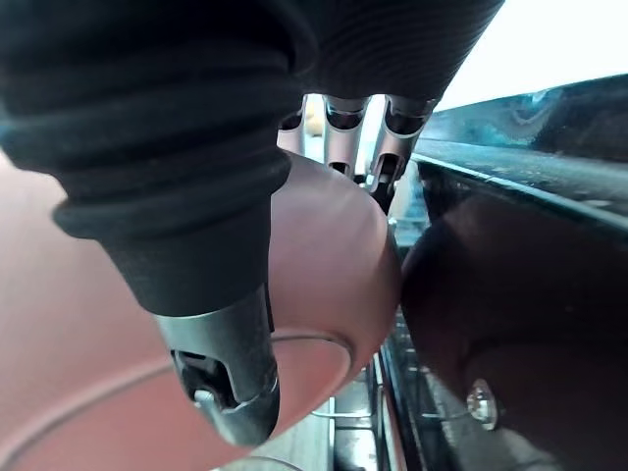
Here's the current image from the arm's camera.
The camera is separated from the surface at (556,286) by 9 centimeters.
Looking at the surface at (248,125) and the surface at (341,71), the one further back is the surface at (341,71).
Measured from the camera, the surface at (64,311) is 9 centimeters away.
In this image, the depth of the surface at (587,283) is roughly 8 centimeters.
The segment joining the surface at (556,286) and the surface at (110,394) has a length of 12 centimeters.
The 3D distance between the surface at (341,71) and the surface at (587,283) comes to 9 centimeters.
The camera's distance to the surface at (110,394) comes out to 7 centimeters.
